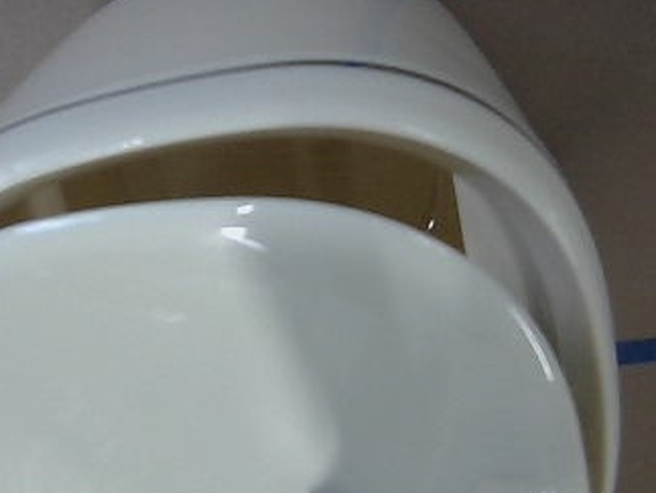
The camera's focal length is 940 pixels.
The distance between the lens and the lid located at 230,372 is 149 mm.
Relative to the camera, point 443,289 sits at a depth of 140 mm.
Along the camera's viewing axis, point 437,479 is 156 mm out.
